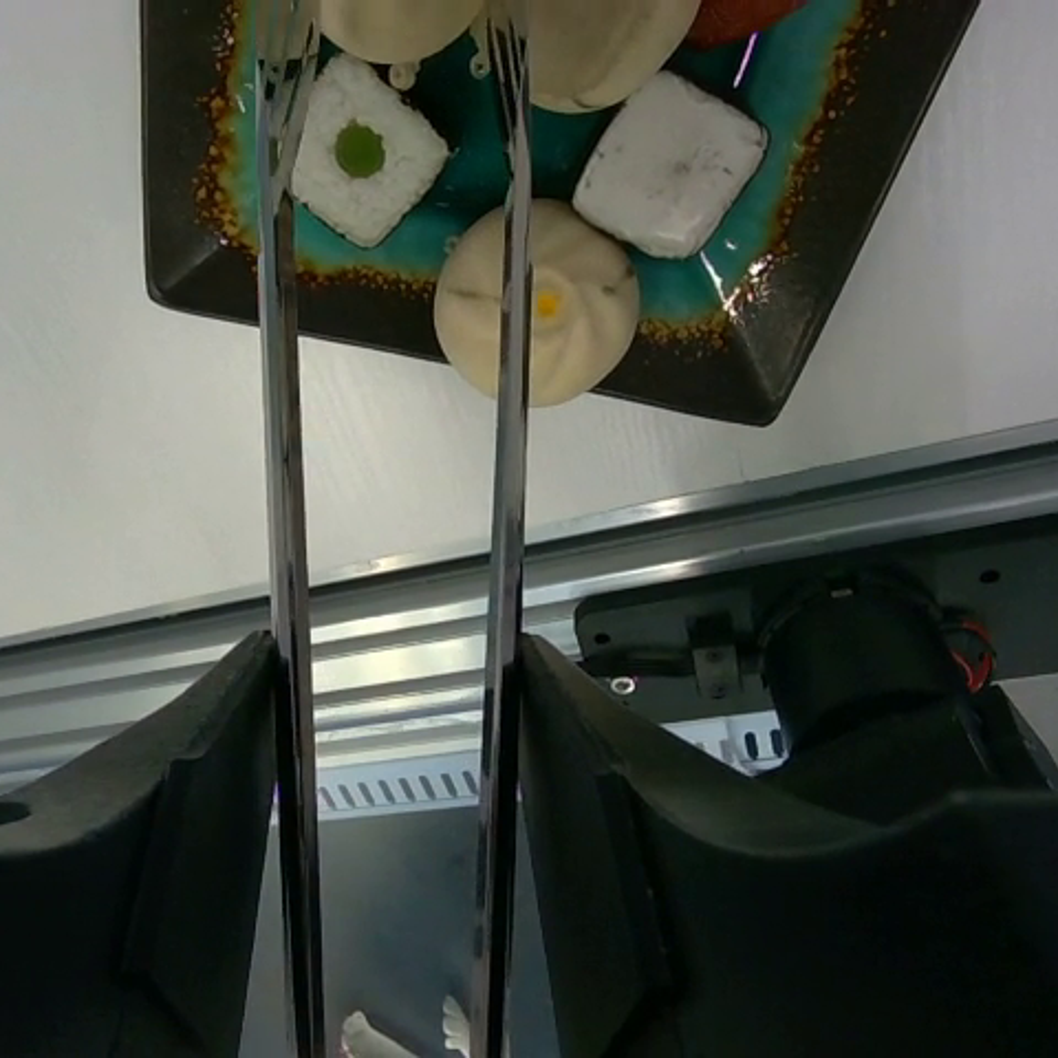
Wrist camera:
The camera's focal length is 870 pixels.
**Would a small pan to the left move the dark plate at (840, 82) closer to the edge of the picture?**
yes

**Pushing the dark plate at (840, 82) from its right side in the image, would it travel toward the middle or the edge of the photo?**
the middle

